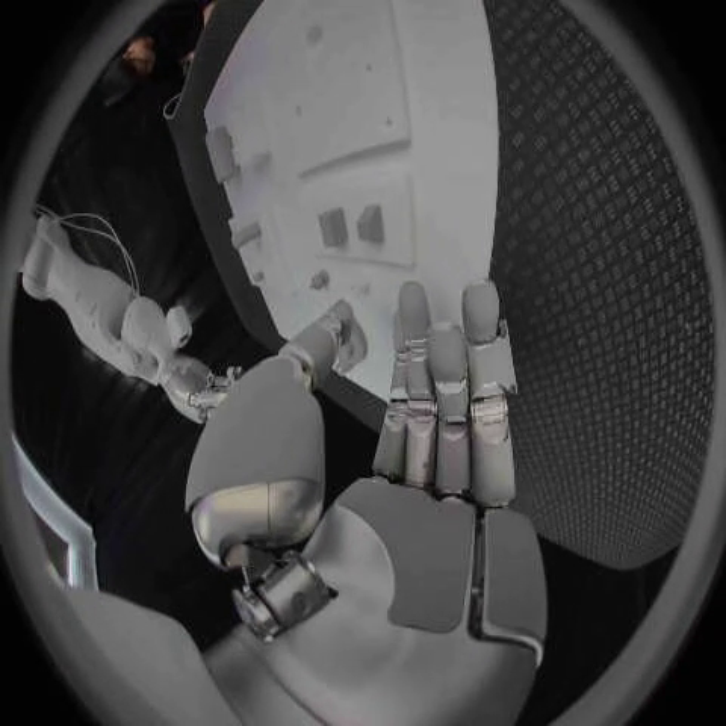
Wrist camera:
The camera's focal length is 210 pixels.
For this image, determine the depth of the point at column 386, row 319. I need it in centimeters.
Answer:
19.1
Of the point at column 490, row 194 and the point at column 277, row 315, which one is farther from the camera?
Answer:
point at column 277, row 315
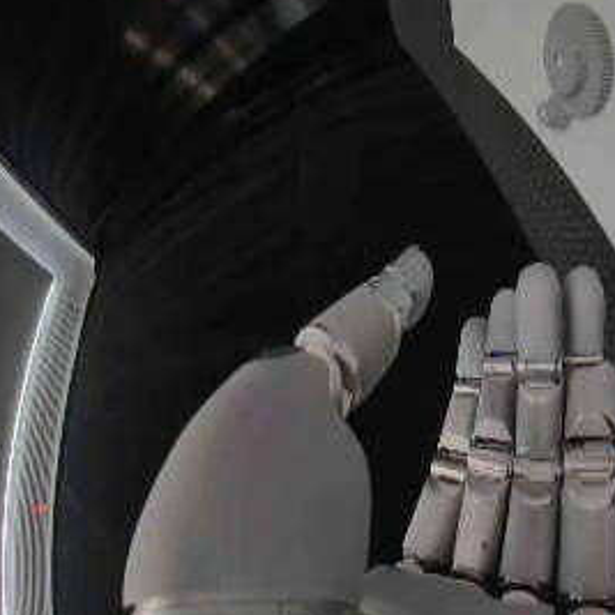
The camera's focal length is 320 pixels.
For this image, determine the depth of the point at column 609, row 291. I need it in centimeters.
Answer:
16.5
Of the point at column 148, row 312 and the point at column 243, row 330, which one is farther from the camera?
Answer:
point at column 148, row 312
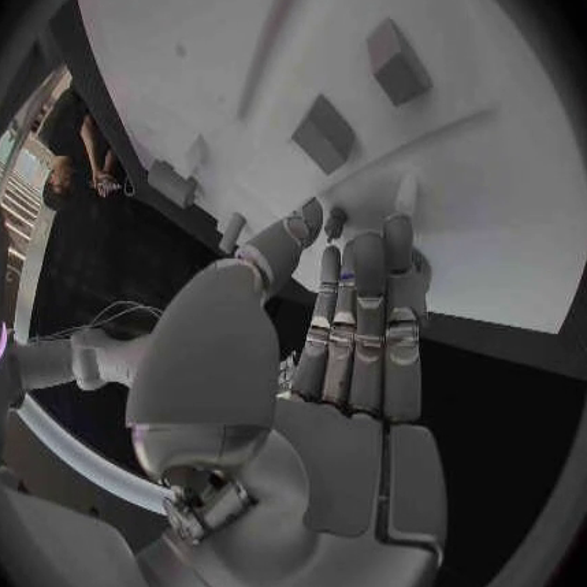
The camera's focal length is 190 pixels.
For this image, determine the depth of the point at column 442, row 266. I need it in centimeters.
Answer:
11.3
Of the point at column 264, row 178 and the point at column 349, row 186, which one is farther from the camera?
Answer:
point at column 264, row 178
